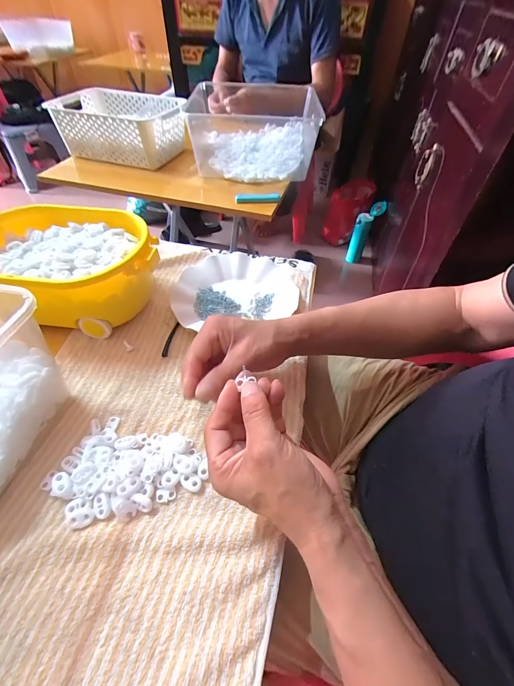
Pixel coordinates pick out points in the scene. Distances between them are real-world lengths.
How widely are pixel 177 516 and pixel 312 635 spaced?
0.522 feet

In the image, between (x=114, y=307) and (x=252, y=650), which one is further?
(x=114, y=307)

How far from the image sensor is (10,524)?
0.280 meters

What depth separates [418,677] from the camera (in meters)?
0.179

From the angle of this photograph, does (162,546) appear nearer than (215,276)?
Yes

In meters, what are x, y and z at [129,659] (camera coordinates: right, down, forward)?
(-0.094, 0.233, 0.226)

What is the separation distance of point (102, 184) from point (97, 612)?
804mm

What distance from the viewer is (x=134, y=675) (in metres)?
0.221

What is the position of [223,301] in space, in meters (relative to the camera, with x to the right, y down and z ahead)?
(-0.050, -0.062, 0.459)

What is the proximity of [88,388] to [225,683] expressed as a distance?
0.302m

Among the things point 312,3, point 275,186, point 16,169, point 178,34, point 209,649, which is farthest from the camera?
point 16,169

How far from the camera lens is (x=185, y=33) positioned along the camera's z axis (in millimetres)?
1327

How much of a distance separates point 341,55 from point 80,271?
1.663m

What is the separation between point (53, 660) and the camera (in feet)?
0.740

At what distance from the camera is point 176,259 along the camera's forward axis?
1.733 feet

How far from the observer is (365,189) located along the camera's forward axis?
1.455m

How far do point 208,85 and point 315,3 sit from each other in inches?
27.32

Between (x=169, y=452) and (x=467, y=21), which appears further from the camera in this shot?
(x=467, y=21)

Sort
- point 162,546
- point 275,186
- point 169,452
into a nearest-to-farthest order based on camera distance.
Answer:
point 162,546
point 169,452
point 275,186

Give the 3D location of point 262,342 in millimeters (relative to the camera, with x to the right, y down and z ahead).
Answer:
(5, 0, 303)

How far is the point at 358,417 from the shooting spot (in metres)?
0.453

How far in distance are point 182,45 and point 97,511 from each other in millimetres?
1829

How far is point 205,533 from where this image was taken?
273 mm
